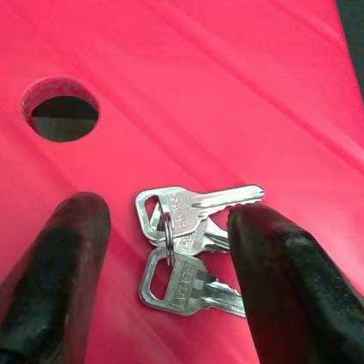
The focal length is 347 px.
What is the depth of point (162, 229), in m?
0.12
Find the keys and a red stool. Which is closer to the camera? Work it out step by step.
Keys: at (190, 249), depth ~ 11.4 cm
Red stool: at (230, 95), depth ~ 13.9 cm
Depths: 11.4 < 13.9
Answer: keys
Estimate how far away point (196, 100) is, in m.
0.14
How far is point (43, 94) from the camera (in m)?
0.14
